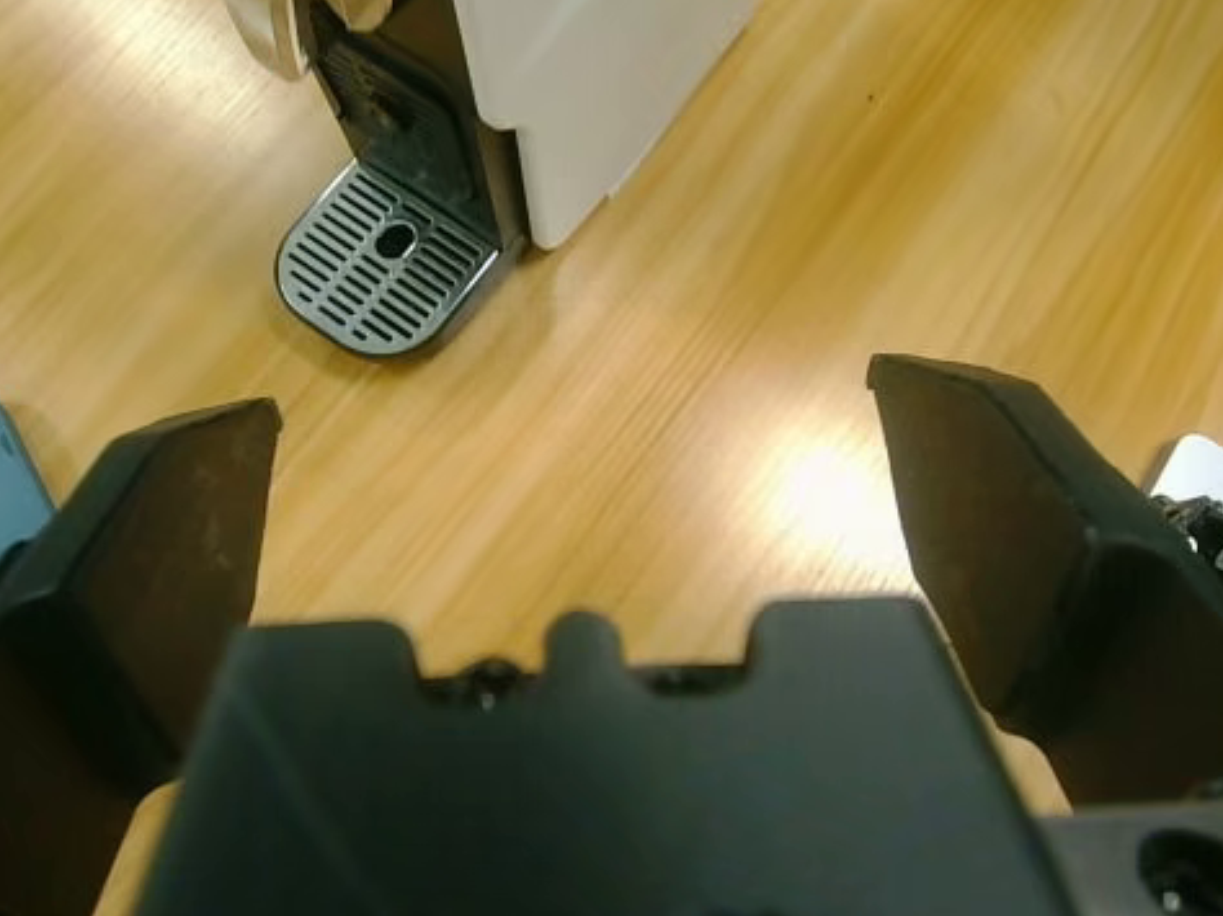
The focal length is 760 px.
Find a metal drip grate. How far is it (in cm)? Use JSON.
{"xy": [377, 269], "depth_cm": 33.7}
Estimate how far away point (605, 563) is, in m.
0.324
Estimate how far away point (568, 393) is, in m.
0.344
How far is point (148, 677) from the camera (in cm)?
8.2
